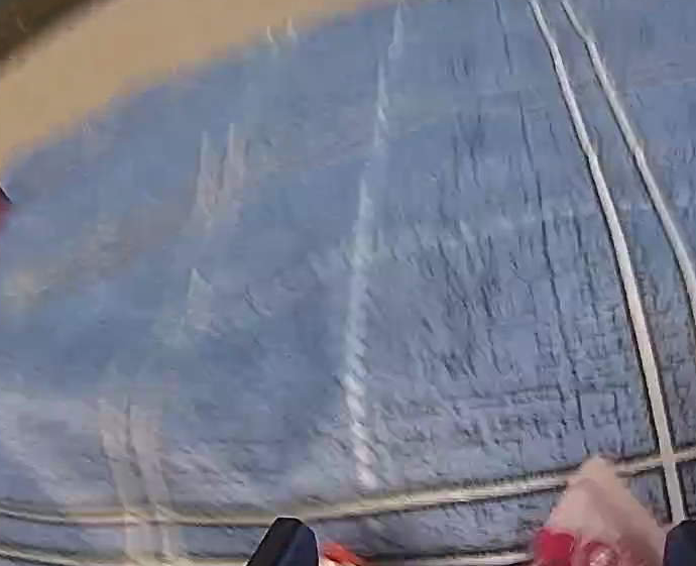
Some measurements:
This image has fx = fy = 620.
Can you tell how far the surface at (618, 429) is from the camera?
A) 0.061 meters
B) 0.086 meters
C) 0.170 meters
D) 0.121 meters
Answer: D)
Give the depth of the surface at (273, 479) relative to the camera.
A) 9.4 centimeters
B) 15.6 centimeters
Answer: B)
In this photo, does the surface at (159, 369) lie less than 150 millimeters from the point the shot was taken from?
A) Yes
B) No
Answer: B)
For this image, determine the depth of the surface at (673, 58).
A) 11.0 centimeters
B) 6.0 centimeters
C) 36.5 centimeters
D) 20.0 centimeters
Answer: D)
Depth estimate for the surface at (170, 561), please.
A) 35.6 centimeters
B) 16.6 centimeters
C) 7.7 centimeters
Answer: B)
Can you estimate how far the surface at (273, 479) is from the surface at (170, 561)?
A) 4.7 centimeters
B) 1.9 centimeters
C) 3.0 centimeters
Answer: A)
